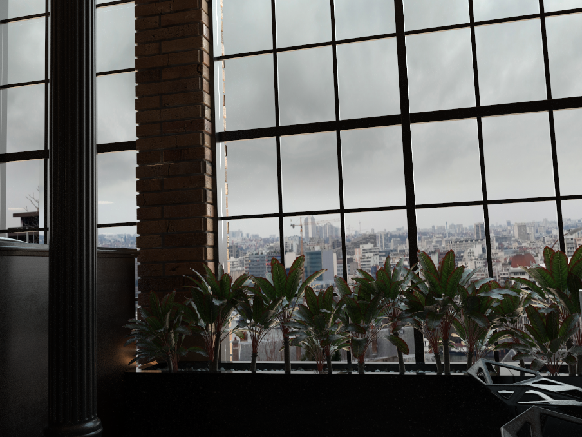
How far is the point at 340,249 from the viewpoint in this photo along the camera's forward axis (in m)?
3.51

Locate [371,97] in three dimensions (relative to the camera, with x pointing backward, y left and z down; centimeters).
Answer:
(-354, -50, -75)

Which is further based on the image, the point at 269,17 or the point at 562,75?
the point at 269,17

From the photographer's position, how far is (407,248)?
3424 millimetres

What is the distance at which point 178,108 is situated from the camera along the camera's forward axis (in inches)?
142

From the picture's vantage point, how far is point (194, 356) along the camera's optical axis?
3465mm

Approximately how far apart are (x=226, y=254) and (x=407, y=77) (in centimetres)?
157

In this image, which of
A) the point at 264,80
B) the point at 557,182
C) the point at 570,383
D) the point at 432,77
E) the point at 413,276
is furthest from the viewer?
the point at 264,80

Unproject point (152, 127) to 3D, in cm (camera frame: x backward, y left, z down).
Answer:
(-365, 89, -58)

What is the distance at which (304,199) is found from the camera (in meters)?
3.59

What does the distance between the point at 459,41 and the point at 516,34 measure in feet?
1.05

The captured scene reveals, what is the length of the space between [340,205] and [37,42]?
2.57 metres

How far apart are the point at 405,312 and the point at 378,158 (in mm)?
1069

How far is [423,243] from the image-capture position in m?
3.40

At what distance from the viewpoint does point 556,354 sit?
3197 mm

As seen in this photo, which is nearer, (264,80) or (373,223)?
(373,223)

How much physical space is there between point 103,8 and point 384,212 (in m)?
2.47

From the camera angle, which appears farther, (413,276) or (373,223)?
(373,223)

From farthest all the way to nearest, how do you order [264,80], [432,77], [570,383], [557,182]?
[264,80], [432,77], [557,182], [570,383]

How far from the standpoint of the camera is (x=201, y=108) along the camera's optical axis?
3.60 m

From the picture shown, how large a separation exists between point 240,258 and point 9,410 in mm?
1613

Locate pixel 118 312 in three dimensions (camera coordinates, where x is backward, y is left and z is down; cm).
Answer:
(-332, 101, 55)

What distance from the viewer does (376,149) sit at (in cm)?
351
